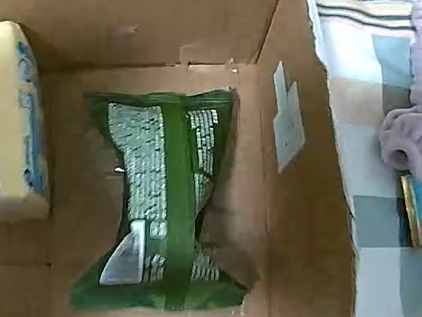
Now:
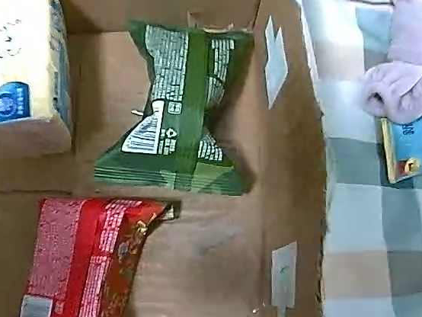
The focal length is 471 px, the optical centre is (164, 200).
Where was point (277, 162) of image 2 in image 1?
[289, 246]
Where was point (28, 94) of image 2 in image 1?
out of view
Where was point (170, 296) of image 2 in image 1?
out of view
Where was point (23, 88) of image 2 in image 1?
out of view
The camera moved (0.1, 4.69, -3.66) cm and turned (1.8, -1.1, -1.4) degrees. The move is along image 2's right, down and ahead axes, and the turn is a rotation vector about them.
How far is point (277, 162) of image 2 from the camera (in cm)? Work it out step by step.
Match in image 1: (289, 246)
Lens distortion: small
Corrected for the turn = (289, 246) rotated by (-1.8, 1.1, 1.4) degrees = (298, 264)
Shift in y = 264 - 162 = 102 px
Pixels from centre = 264 - 200 = 64 px
Depth = (focal length * move down - pixels from centre * move ahead) / shift = (471 * 4.69 - 64 * (-3.66)) / 102 = (2208.99 - (-234.24)) / 102 = 2443.23 / 102 = 24.0 cm
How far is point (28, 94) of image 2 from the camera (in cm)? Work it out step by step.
Match in image 1: out of view, so can't triangulate
Depth: about 23.9 cm
